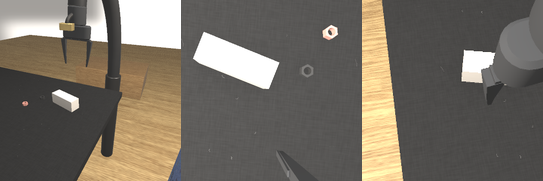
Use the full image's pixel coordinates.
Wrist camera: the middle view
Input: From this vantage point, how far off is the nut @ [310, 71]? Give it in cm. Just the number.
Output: 30.6
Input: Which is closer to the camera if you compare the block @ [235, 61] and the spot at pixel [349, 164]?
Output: block @ [235, 61]
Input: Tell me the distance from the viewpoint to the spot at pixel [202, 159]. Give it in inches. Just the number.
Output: 10.7
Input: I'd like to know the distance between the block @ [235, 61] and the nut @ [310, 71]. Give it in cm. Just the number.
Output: 13.2
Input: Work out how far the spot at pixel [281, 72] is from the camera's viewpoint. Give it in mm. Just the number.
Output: 301
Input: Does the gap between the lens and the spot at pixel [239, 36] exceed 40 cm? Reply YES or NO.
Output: NO
